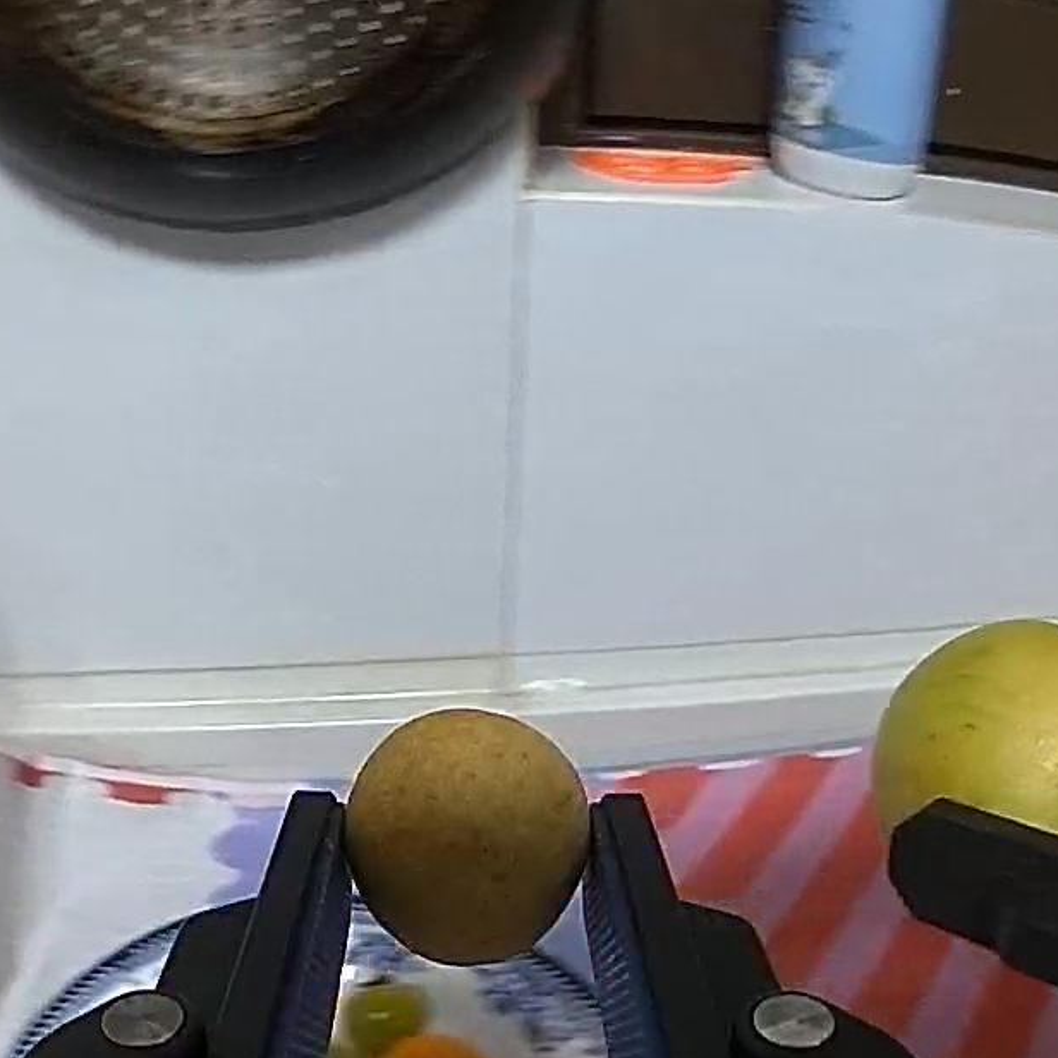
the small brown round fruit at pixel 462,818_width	3 centimeters
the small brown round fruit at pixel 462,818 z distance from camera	11 centimeters
